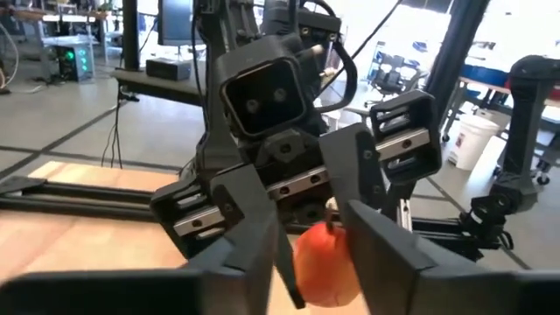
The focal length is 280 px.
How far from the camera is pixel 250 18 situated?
380mm

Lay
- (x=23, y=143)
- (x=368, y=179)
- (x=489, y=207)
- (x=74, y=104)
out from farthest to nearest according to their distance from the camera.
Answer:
(x=74, y=104)
(x=23, y=143)
(x=489, y=207)
(x=368, y=179)

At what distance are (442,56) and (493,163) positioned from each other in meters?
3.841

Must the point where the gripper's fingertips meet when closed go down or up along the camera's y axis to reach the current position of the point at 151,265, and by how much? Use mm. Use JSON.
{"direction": "down", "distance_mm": 144}

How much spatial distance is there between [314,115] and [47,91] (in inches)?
174.76

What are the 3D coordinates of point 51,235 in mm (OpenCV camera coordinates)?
(-372, 122, 451)

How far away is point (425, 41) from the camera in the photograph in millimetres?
4330

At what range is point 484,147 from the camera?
10.903ft

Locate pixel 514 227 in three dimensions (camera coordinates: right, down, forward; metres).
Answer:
(2.020, 0.588, 2.432)

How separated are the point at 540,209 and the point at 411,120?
12.114 ft

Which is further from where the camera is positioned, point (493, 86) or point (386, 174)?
point (493, 86)

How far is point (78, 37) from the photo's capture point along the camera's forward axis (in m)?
4.155

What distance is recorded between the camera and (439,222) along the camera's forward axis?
65.6 centimetres

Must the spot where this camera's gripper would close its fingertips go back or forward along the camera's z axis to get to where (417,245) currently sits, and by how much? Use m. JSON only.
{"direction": "back", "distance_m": 0.041}

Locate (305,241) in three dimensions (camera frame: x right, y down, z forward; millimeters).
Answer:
(9, 31, 109)

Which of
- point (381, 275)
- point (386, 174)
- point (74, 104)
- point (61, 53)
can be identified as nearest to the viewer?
point (381, 275)

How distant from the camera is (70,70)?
3923mm

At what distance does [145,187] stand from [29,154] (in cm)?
229.2

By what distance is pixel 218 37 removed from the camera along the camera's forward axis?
1.474ft

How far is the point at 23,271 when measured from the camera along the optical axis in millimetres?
389

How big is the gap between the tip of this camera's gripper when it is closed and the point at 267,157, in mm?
78

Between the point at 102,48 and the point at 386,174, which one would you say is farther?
the point at 102,48

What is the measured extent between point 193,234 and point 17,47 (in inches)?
190.50

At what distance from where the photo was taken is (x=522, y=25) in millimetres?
4125

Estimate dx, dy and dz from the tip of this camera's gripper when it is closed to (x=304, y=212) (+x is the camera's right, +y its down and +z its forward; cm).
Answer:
(0.5, 1.6, 8.0)

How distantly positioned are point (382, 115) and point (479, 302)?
0.152m

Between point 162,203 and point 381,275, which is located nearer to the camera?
point 381,275
